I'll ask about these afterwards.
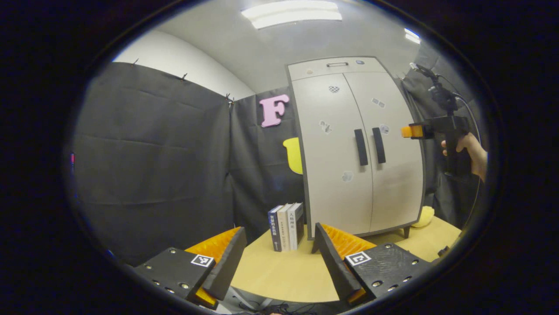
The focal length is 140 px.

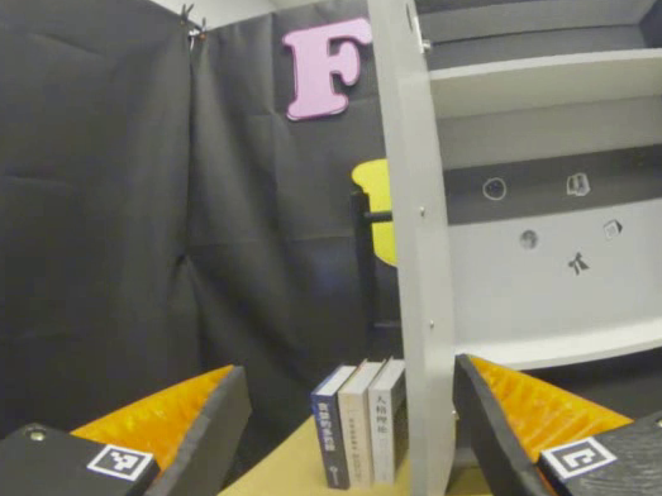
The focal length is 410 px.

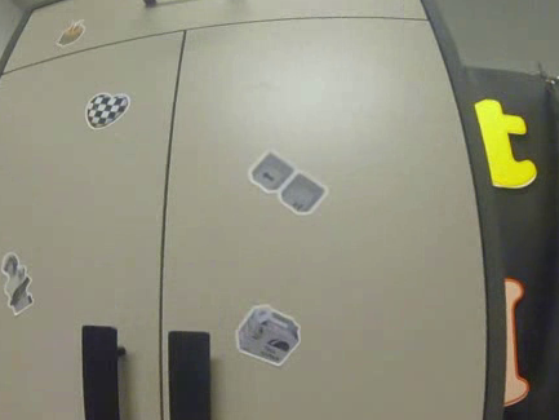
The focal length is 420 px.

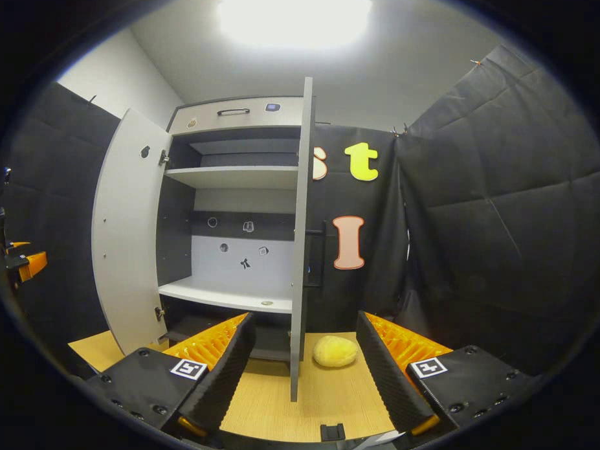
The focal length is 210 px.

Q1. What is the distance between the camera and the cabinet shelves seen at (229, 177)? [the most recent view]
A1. 63.3 cm

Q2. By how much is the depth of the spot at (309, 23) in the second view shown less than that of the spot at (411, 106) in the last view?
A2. 108.9 cm

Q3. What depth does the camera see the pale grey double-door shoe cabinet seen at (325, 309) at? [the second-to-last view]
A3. 28.5 cm

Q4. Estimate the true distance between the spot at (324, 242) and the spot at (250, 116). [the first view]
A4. 130.5 cm

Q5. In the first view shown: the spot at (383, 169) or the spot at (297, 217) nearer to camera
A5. the spot at (383, 169)

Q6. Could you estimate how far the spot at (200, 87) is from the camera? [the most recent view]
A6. 146.7 cm

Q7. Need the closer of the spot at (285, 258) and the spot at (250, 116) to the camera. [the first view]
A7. the spot at (285, 258)

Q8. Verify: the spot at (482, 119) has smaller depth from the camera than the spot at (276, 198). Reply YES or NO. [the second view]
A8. YES

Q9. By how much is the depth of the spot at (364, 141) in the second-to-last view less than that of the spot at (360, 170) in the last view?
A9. 76.3 cm

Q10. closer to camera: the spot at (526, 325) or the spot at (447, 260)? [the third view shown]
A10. the spot at (447, 260)

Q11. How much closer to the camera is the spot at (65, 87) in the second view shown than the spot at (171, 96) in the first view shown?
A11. 33.3 cm

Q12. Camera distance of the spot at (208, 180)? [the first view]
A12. 96.6 cm

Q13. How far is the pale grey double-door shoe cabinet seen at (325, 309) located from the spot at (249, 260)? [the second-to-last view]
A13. 7.0 cm

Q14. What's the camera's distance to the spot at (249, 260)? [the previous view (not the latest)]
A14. 30.4 cm

